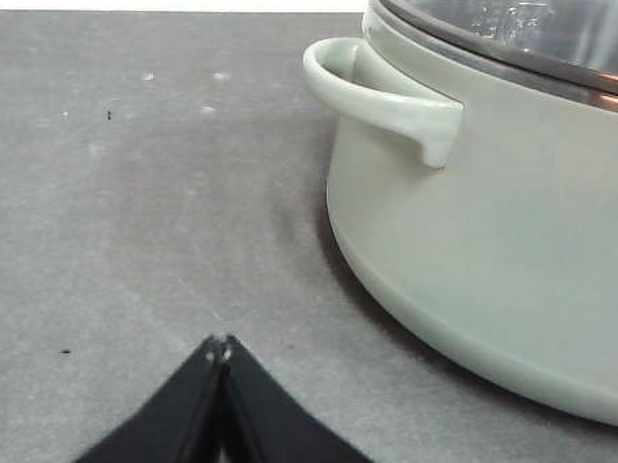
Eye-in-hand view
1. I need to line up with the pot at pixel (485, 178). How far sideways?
right 0.086 m
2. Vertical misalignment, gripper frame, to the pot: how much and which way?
up 0.018 m
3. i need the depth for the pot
0.201 m
